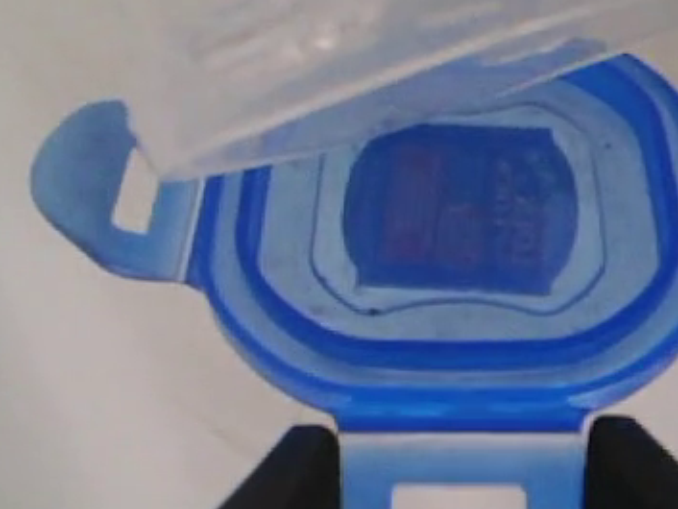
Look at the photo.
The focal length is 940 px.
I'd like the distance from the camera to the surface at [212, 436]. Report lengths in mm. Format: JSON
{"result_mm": 495}
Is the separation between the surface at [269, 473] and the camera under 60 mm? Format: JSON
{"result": false}
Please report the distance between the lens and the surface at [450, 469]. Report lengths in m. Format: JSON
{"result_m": 0.113}
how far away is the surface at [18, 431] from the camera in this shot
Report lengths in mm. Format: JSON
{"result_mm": 489}
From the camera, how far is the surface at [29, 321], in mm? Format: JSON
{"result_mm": 490}
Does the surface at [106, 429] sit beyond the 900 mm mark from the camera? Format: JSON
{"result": false}
